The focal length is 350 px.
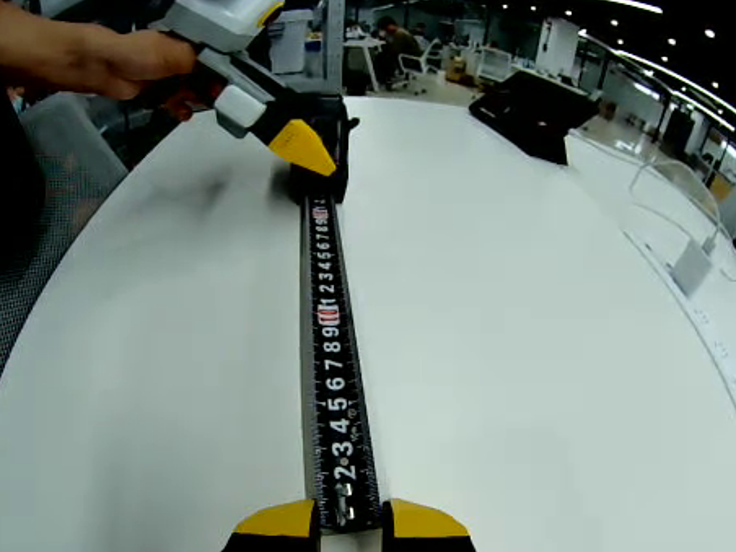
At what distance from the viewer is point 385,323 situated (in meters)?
0.190

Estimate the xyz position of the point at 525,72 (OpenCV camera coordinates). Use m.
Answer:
(0.288, -0.388, 0.512)

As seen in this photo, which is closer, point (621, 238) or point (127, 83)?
point (127, 83)

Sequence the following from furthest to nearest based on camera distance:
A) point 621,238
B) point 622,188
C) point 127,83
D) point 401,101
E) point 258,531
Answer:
point 401,101 > point 622,188 > point 621,238 > point 127,83 > point 258,531

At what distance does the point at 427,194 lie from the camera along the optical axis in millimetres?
308

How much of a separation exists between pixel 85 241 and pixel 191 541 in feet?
0.912

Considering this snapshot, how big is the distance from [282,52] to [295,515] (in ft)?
4.291

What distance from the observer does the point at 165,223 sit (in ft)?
0.838

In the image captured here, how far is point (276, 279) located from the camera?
0.209 metres

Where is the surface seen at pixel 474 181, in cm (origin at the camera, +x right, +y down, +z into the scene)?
(11.2, -10.3, 34.6)

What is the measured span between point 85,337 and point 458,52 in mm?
5560

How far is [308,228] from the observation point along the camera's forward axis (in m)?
0.230

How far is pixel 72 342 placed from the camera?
157mm

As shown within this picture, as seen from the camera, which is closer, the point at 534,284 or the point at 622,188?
the point at 534,284

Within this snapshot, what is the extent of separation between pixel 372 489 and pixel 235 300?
13.5 cm

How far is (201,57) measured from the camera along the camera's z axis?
180 mm

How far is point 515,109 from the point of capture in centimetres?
50.9

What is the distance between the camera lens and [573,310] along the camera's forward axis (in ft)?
0.705

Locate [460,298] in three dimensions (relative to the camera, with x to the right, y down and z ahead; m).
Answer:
(0.057, 0.013, 0.210)

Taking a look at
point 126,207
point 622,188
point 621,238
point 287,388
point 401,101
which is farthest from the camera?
point 401,101

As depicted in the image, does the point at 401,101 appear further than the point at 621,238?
Yes

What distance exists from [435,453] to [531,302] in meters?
0.129

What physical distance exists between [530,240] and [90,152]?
1.591ft
